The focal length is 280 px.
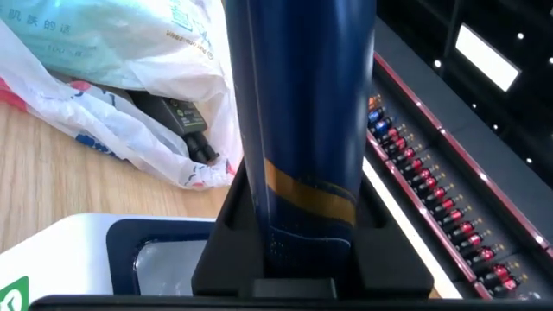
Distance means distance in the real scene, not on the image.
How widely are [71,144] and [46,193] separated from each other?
47 millimetres

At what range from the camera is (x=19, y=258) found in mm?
105

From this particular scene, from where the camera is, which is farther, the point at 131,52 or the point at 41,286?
the point at 131,52

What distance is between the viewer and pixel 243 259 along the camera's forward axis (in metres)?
0.070

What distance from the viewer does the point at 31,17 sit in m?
0.165

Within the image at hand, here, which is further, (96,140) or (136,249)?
(96,140)

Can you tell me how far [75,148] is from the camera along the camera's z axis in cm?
20.3

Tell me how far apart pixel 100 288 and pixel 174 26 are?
0.206 metres

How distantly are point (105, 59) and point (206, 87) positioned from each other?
9.7cm

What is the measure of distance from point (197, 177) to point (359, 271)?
0.228 m

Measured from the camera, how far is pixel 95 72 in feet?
0.732

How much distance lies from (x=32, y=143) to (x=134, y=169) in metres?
0.074

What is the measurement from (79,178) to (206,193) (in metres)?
0.148

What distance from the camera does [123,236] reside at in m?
0.115

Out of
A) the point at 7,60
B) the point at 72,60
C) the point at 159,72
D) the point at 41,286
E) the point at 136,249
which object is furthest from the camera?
the point at 159,72

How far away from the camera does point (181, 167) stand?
9.85 inches

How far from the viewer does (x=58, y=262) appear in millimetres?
100

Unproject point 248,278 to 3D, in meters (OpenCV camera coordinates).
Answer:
(-0.007, 0.028, 0.065)

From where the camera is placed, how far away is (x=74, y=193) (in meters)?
0.183

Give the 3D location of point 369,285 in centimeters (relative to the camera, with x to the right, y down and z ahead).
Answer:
(2.1, 2.9, 6.4)

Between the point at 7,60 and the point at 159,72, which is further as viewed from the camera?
the point at 159,72

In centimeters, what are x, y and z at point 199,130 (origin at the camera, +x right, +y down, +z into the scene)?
(-8.9, -2.8, 32.2)

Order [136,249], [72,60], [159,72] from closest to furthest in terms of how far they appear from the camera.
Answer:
[136,249] → [72,60] → [159,72]
